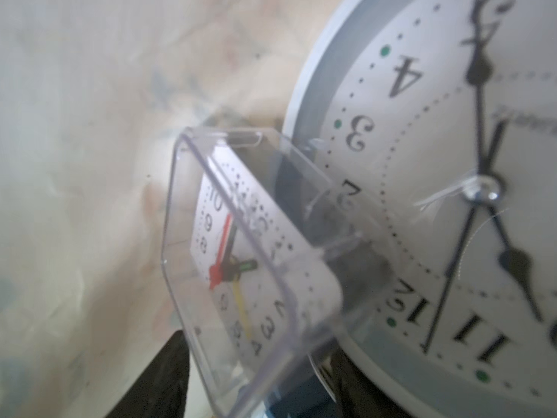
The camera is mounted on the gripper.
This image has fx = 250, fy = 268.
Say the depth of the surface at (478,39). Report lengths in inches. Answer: About 3.0 in.
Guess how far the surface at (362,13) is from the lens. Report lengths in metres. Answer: About 0.085 m.
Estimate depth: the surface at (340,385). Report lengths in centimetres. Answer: About 8.7 cm.
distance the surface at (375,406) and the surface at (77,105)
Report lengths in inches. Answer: About 4.6 in.
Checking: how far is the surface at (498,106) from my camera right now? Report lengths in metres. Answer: About 0.074 m.
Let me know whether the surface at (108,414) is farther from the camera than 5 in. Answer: No.
